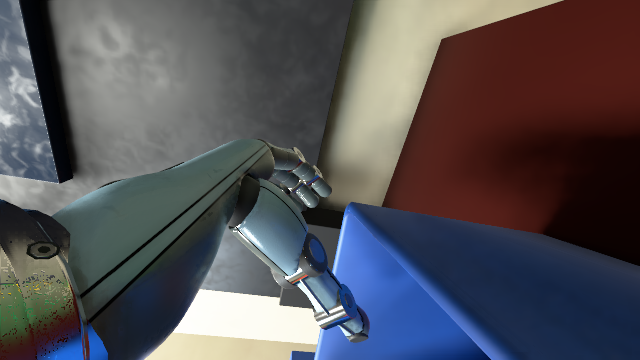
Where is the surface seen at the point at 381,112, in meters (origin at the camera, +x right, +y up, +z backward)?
(0.125, 0.137, -0.473)

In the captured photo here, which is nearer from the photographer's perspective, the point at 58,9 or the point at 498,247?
the point at 498,247

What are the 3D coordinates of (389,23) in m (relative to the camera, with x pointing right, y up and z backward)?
(0.123, 0.277, -0.414)

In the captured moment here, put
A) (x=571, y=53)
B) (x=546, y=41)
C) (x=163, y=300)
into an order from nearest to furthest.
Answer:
1. (x=163, y=300)
2. (x=571, y=53)
3. (x=546, y=41)

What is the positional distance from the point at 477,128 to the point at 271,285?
51.2cm

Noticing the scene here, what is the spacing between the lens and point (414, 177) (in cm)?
43.5

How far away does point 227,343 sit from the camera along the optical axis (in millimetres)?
1473

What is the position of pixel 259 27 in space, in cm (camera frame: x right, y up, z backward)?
(-9.1, 22.9, -35.0)

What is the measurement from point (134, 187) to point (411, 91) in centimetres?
49.2

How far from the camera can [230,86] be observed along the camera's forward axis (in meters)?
0.38

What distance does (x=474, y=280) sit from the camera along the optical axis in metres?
0.07

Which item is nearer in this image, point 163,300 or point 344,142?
point 163,300

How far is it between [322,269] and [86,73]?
1.588 ft

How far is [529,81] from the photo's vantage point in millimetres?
245

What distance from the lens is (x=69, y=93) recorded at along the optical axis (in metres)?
0.37

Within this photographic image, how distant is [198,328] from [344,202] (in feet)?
1.90

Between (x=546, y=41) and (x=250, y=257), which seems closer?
(x=546, y=41)

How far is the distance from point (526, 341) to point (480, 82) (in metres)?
0.36

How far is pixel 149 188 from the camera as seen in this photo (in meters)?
0.07

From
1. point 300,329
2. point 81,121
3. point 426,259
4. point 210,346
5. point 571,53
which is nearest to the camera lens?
point 426,259

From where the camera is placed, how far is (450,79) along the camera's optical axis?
379 mm

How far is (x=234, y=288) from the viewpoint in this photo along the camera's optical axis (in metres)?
0.55

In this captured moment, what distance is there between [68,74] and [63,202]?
24.1cm
